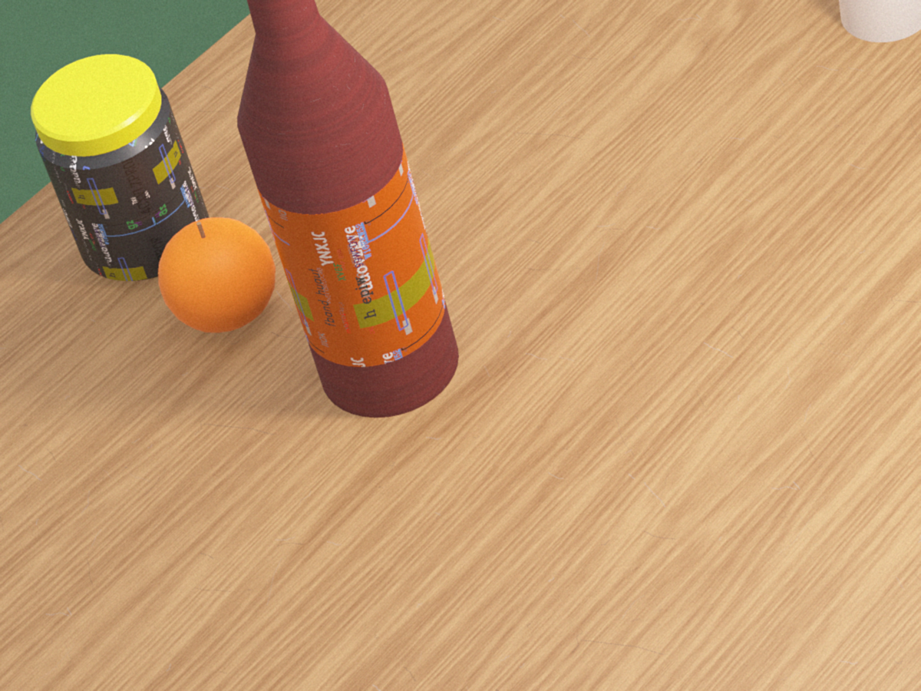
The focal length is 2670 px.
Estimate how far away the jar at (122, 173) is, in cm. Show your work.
Physical span: about 12.1 cm
Opposite edges: (77, 60), (158, 263)
Apparent span = sqrt((158 - 77)^2 + (263 - 60)^2) = 219 px
Depth = focal length * physical span / apparent span = 2670 * 12.1 / 219 = 147.5 cm
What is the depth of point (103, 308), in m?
1.508
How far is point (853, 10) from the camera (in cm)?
153.4
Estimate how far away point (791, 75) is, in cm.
153.5
